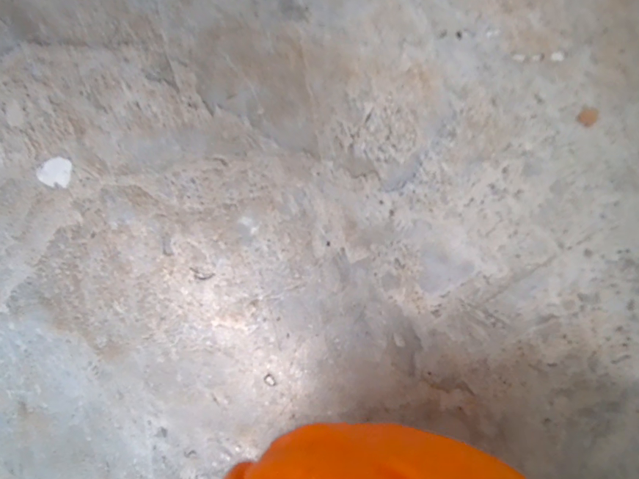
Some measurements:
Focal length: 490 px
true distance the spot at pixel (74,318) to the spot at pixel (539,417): 11 cm
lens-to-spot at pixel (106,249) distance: 13 cm
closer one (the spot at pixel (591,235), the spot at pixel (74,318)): the spot at pixel (591,235)
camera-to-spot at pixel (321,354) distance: 11 cm
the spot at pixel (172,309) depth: 12 cm
